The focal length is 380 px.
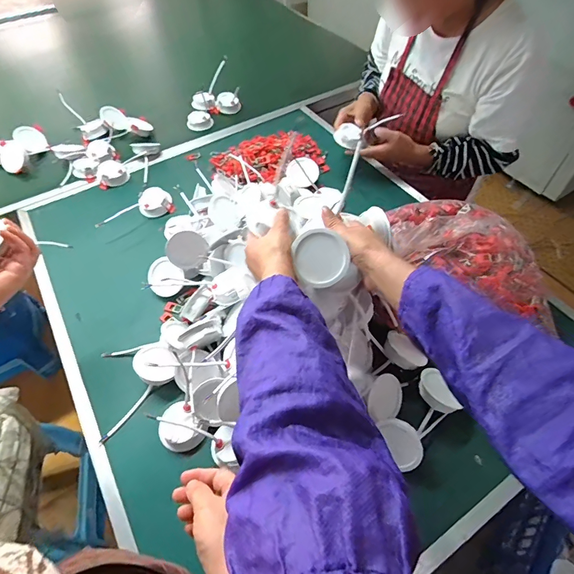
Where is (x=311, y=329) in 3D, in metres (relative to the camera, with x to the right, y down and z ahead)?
(0.023, 0.041, 0.363)

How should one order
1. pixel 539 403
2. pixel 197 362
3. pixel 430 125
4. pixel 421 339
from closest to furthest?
pixel 539 403 → pixel 421 339 → pixel 197 362 → pixel 430 125

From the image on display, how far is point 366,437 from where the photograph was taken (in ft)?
0.94

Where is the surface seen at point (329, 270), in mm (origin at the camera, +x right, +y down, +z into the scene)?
(52, -20, 463)

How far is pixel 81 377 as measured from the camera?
0.63 m

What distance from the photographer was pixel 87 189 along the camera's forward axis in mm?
923

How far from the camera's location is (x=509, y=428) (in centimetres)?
28.5

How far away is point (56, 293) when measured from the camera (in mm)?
733

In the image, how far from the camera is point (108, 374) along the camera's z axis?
635mm

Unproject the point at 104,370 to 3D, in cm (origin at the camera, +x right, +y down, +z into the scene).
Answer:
(-30.8, 14.0, 63.8)

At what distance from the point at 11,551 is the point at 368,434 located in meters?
0.25

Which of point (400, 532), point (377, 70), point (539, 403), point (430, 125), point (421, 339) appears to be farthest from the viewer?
point (377, 70)

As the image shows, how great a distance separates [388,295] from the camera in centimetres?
42.0

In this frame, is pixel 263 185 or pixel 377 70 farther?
pixel 377 70

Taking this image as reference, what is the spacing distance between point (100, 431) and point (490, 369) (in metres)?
0.54

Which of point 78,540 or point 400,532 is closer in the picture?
point 400,532

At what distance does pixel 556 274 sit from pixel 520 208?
0.47m

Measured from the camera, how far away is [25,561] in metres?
0.23

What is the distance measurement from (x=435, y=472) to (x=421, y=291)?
325 millimetres

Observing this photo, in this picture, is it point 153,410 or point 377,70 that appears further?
point 377,70

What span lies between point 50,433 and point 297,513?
3.229 ft

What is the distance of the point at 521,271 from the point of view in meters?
0.59

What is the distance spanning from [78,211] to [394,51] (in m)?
0.84
